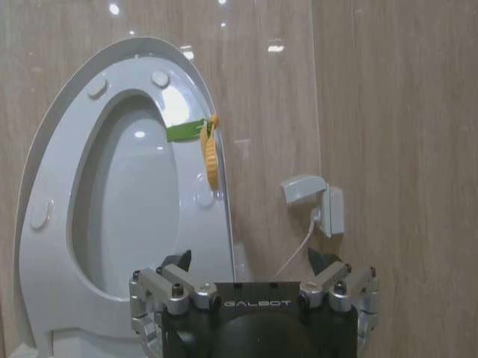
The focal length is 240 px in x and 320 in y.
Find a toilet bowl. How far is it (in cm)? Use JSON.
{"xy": [118, 198], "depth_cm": 48.6}
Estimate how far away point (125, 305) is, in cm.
38.4
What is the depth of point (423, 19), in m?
0.33
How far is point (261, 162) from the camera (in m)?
0.72
